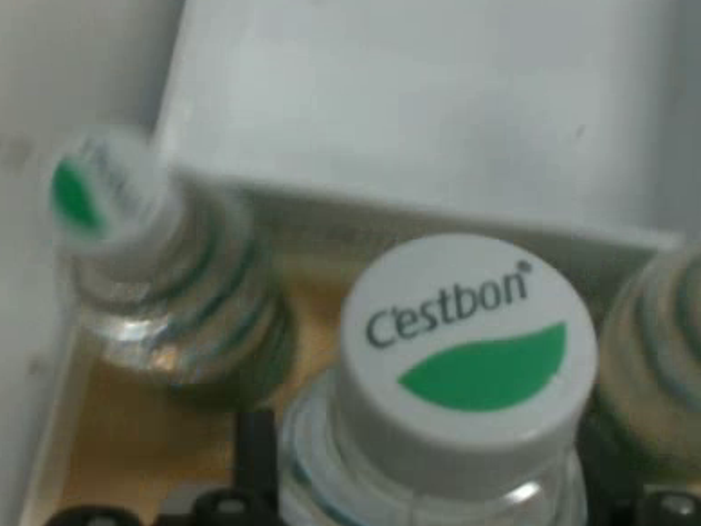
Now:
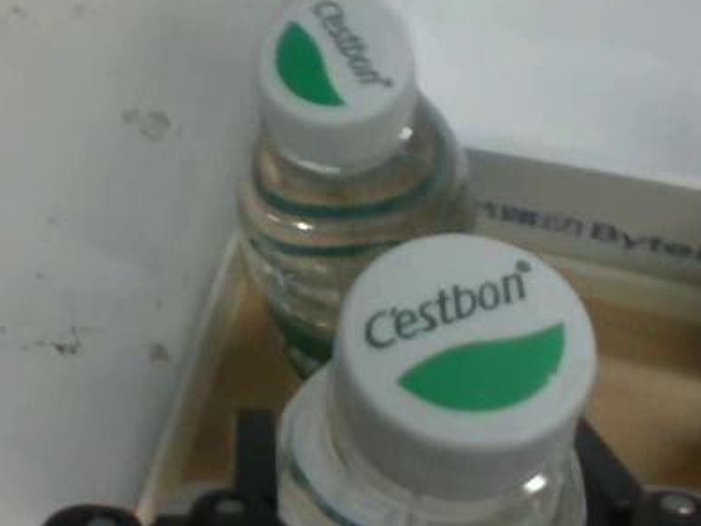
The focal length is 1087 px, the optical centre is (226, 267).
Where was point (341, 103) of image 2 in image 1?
[112, 231]
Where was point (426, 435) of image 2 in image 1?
moved
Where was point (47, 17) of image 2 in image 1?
out of view
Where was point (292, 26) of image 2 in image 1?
[69, 163]
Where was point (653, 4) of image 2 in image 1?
[459, 15]
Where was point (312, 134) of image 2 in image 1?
[92, 255]
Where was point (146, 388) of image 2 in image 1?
[25, 401]
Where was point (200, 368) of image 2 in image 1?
[71, 382]
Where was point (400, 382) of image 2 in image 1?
moved
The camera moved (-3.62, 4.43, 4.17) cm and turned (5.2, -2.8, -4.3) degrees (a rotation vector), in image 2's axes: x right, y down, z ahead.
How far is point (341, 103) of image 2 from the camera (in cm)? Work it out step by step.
Same point in image 1: (112, 231)
Lens distortion: small
With the camera's turn undone = (112, 231) rotated by (-5.2, 2.8, 4.3) degrees = (165, 323)
Disparity in y = 323 - 103 = 220 px
Pixels from centre = 323 - 267 = 56 px
Depth = (focal length * move down - pixels from centre * move ahead) / disparity = (1087 * 4.43 - 56 * 4.17) / 220 = (4815.41 - 233.52) / 220 = 4581.89 / 220 = 20.8 cm
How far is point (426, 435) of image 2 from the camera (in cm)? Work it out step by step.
Same point in image 1: it moved, so can't triangulate
Depth by eye: about 13.4 cm
